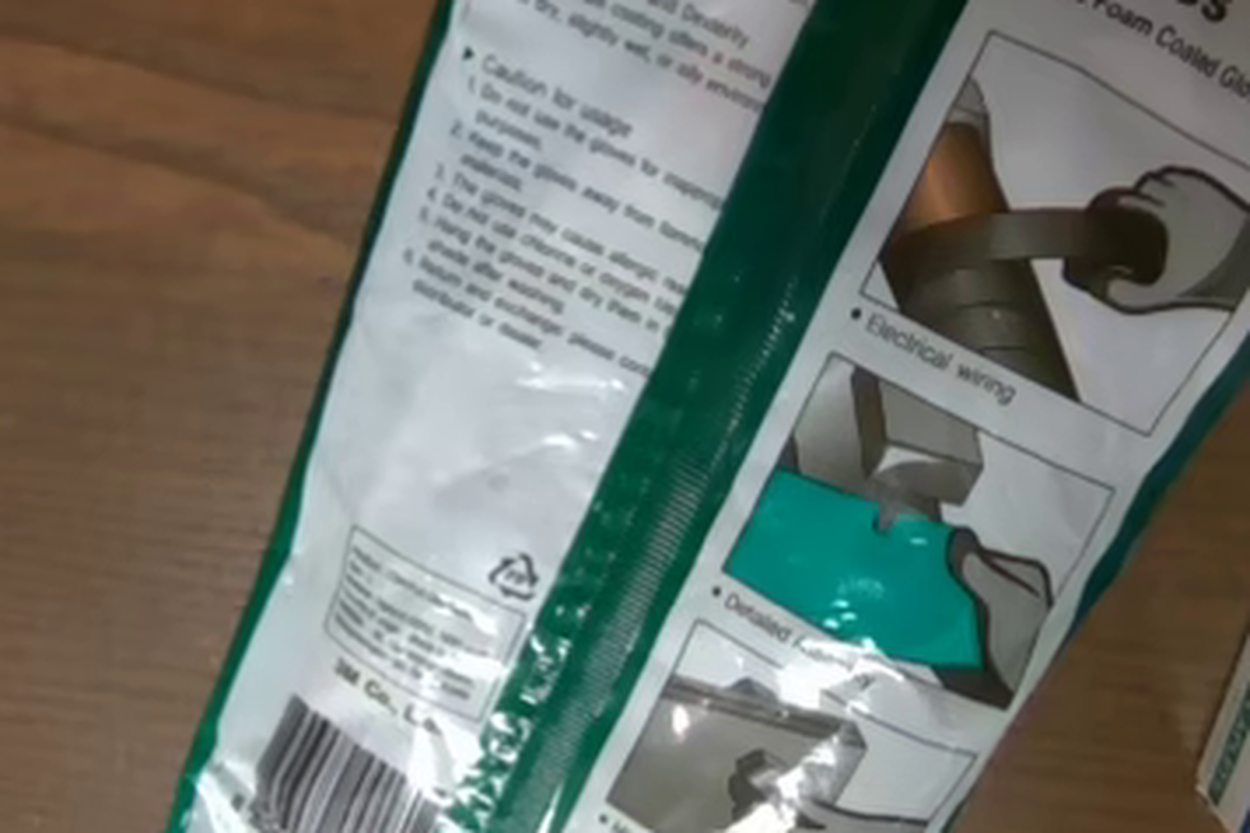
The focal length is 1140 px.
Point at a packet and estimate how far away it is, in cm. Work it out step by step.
Pixel: (723, 491)
Opposite edges: (400, 148), (1095, 595)
Size in pixels = sqrt((1095 - 400)^2 + (595 - 148)^2) = 826 px
Actual size: about 13.0 cm
Depth = focal length * actual size / size in pixels = 1140 * 13.0 / 826 = 17.9 cm
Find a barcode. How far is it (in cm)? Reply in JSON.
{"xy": [341, 810], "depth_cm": 21.0}
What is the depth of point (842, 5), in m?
0.159
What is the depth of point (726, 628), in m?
0.183
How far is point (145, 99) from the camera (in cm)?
19.0
